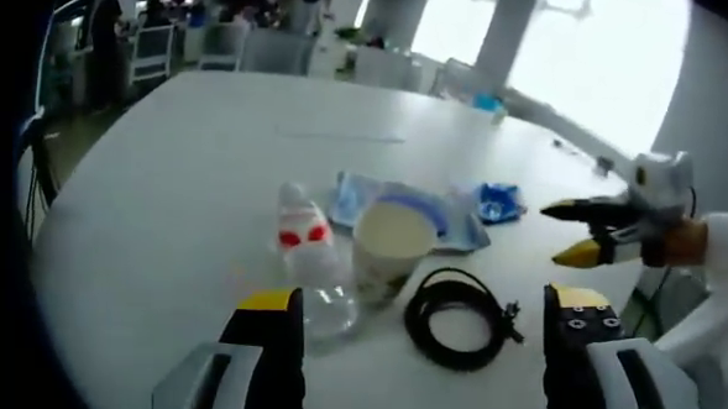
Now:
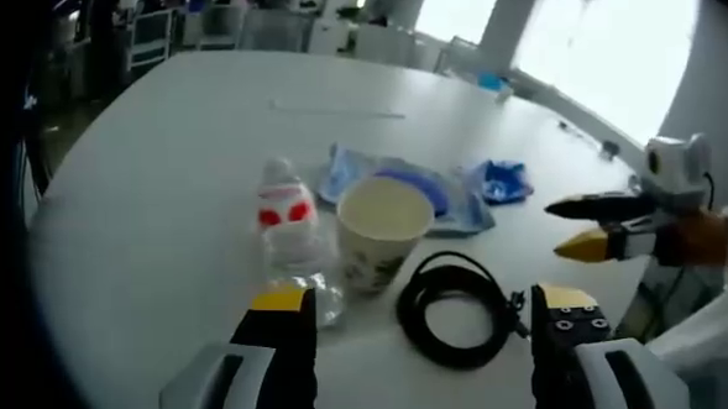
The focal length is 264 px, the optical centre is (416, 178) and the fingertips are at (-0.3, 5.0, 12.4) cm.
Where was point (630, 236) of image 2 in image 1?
[618, 246]
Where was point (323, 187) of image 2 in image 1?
[333, 210]
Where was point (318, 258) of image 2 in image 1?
[335, 274]
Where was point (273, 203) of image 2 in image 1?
[293, 225]
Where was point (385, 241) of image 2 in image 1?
[393, 258]
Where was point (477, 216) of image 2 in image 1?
[474, 235]
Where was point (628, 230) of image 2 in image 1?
[616, 240]
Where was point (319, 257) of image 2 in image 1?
[336, 273]
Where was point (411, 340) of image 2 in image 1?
[417, 345]
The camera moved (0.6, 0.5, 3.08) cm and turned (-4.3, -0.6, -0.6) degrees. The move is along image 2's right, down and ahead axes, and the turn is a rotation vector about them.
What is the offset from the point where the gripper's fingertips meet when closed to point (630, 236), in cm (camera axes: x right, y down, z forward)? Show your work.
In image 1: (618, 246)
Lens distortion: too large to triangulate
Estimated depth: about 17.0 cm
Right of the camera: about 18.8 cm
Down from the camera: about 5.1 cm
From the fingertips = (right, down, depth) - fingertips = (18.8, 5.1, 17.0) - (-0.3, 5.0, 12.4) = (19.1, 0.1, 4.6) cm
Between the fingers? no
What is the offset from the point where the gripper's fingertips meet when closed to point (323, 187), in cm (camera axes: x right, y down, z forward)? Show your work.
In image 1: (333, 210)
Lens distortion: too large to triangulate
Estimated depth: about 27.8 cm
Right of the camera: about -10.3 cm
Down from the camera: about 0.9 cm
From the fingertips = (right, down, depth) - fingertips = (-10.3, 0.9, 27.8) - (-0.3, 5.0, 12.4) = (-10.0, -4.1, 15.4) cm
Between the fingers? no
